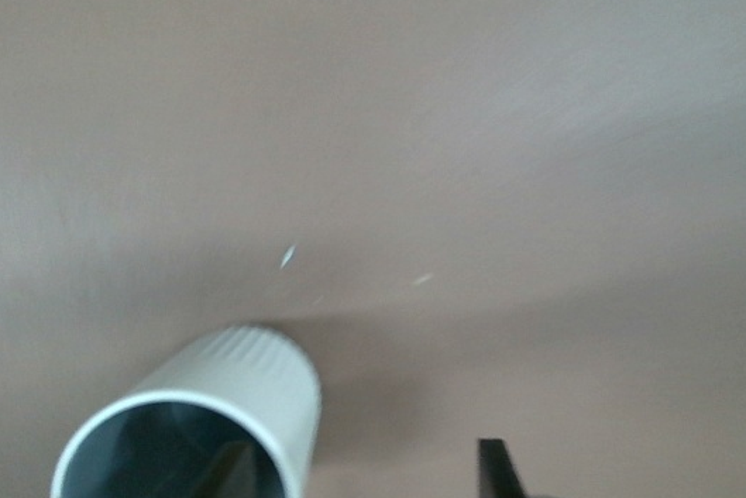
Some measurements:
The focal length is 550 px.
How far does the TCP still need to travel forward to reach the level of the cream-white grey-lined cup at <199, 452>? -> 9.1 centimetres
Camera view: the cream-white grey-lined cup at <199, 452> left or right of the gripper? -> left
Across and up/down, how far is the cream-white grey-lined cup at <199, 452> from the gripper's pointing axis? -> 8.4 centimetres to the left, then 4.1 centimetres down
